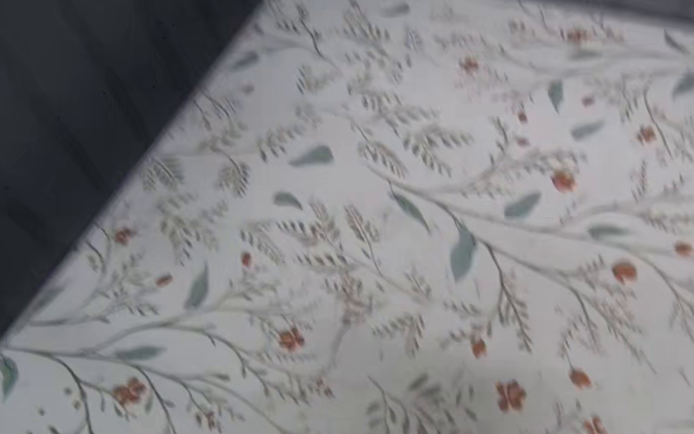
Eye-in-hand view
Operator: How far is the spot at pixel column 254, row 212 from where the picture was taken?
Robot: 36.6 centimetres
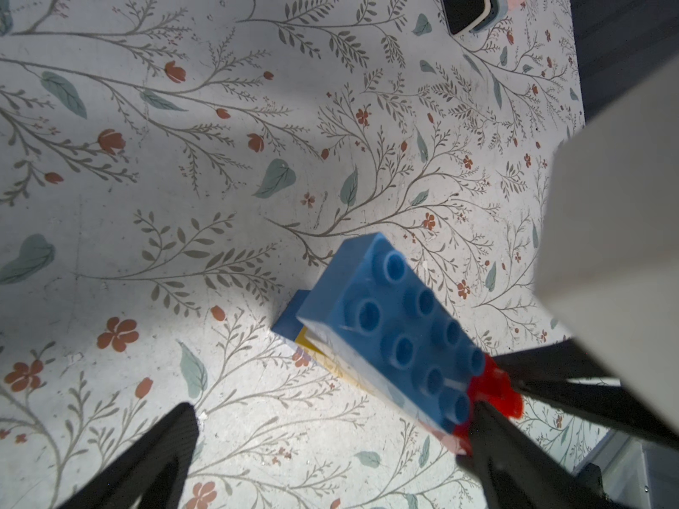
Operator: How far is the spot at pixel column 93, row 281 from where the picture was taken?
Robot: 13.6 centimetres
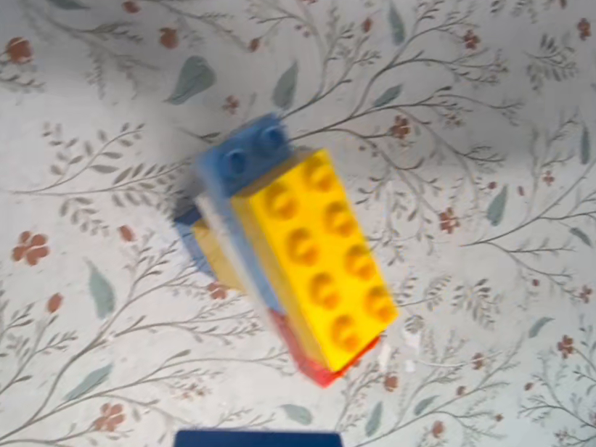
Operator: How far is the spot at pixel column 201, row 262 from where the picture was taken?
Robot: 28.0 centimetres
